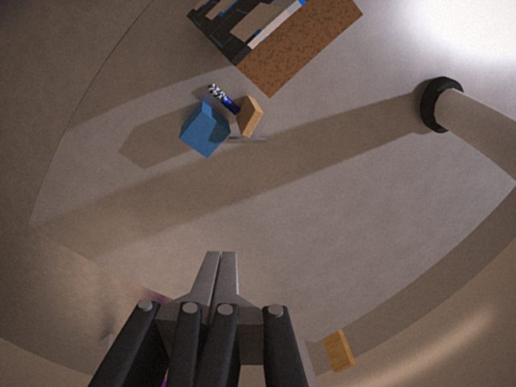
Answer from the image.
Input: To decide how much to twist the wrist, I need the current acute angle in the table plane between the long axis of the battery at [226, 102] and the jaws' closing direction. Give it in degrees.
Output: 48°
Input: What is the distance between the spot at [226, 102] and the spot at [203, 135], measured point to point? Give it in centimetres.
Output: 4.8 centimetres
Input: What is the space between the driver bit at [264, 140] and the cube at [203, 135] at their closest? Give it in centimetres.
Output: 1.3 centimetres
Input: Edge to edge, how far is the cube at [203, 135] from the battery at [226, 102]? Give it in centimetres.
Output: 1.1 centimetres
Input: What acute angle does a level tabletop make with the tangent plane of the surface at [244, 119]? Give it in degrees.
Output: 89°
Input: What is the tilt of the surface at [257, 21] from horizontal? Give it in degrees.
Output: 76°
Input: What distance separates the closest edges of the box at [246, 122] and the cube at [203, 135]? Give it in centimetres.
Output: 0.9 centimetres
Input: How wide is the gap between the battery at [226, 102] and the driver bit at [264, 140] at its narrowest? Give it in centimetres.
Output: 2.9 centimetres
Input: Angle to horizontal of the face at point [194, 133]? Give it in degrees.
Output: 0°
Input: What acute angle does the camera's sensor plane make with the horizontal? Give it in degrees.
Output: 37°
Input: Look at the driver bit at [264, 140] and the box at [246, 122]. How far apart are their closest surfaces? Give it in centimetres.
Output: 2.0 centimetres
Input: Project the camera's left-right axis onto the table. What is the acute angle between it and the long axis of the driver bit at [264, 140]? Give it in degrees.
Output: 6°
